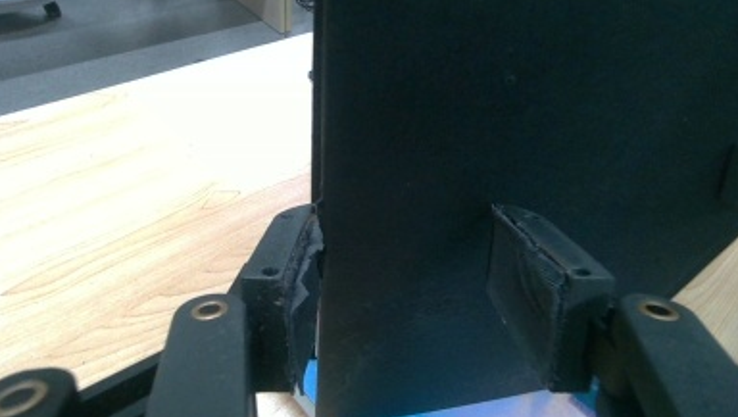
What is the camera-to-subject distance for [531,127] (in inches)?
3.72

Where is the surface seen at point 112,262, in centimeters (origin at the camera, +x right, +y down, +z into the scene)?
(-16.9, 3.5, 27.0)

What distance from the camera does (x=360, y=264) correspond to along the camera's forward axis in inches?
4.33

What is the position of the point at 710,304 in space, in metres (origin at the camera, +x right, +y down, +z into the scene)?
(0.259, 0.073, 0.317)

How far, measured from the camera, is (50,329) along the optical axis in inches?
9.27

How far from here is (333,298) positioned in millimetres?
117

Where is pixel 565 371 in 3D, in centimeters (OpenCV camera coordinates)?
(3.6, 3.0, 7.5)

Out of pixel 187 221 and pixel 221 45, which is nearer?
pixel 187 221

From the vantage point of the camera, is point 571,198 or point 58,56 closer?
point 571,198

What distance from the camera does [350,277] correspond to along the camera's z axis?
0.370 ft

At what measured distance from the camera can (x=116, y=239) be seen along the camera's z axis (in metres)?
0.282

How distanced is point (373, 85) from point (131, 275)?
248mm

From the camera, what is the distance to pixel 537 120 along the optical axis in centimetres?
9.4

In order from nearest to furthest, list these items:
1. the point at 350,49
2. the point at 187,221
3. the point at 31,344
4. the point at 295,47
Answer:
the point at 350,49
the point at 31,344
the point at 187,221
the point at 295,47

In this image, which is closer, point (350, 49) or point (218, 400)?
point (218, 400)

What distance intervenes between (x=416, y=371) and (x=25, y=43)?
6.000 ft

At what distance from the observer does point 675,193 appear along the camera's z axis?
13.5 centimetres

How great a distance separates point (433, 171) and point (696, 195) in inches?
3.70

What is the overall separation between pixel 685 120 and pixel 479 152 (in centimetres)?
7.5

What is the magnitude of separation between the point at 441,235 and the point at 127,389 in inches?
2.96

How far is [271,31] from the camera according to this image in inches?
66.55

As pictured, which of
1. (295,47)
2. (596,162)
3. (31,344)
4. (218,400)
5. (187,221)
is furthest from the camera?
(295,47)
